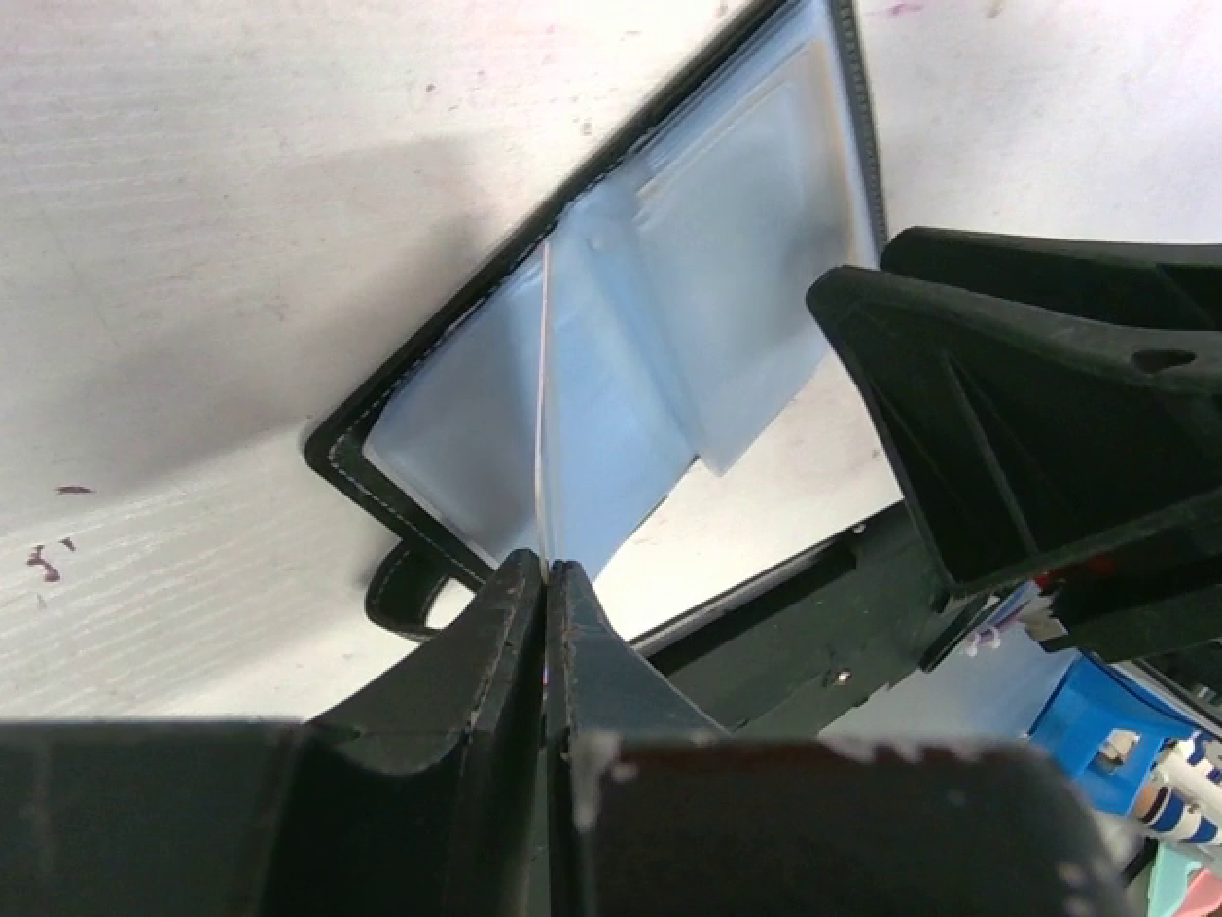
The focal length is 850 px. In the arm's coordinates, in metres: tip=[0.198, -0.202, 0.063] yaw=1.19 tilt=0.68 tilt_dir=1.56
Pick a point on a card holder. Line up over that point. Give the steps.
Card holder: at (674, 248)
Where the gripper would land: (415, 443)
Gap right in the picture ≈ 0.067 m
Gap up in the picture ≈ 0.029 m
Picture right, in the arm's axes = (cos(yaw), sin(yaw)) = (cos(1.19), sin(1.19)) = (0.372, 0.928)
Picture up, in the arm's axes = (-sin(yaw), cos(yaw)) = (-0.928, 0.372)
Move = gap right × picture right + gap up × picture up = 0.067 × (0.372, 0.928) + 0.029 × (-0.928, 0.372) = (-0.002, 0.073) m
Target = tip + move = (0.198, -0.202) + (-0.002, 0.073) = (0.196, -0.129) m
Length of the move = √((-0.002)² + 0.073²) = 0.073 m
Lined up already (within 0.02 m)? 0.073 ≥ 0.02, so no
